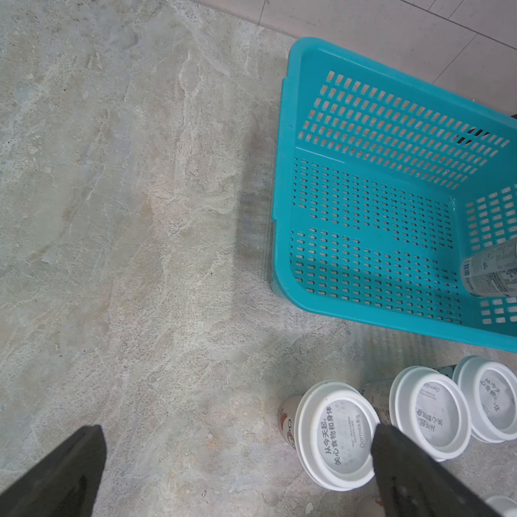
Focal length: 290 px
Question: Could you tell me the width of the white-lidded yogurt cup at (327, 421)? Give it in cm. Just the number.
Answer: 6.9

